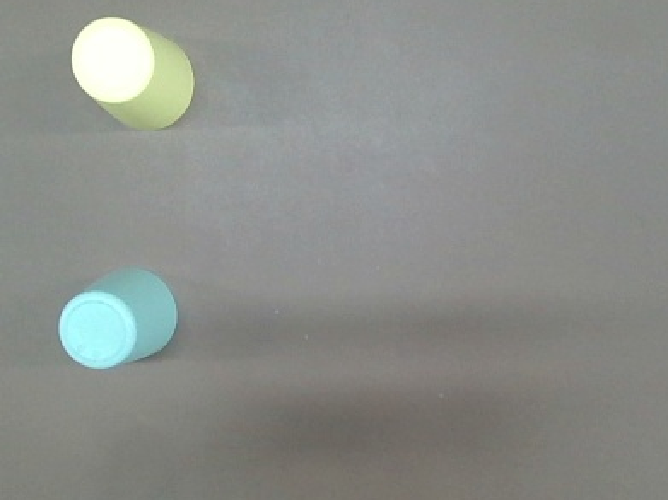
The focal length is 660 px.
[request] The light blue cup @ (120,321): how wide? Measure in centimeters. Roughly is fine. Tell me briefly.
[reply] Edge to edge, the light blue cup @ (120,321) spans 6 cm.
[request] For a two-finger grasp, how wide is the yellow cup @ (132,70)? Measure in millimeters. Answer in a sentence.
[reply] From the image, the width of the yellow cup @ (132,70) is estimated at 64 mm.
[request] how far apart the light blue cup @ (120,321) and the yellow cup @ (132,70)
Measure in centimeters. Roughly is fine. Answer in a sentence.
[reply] The yellow cup @ (132,70) lies at a distance from the light blue cup @ (120,321) of about 17 cm.
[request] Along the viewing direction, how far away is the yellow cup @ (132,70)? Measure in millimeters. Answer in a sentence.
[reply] Relative to the camera, the yellow cup @ (132,70) sits at a depth of 444 mm.
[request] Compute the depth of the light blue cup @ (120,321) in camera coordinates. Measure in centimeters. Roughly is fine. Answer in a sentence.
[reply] The camera is separated from the light blue cup @ (120,321) by 47 cm.
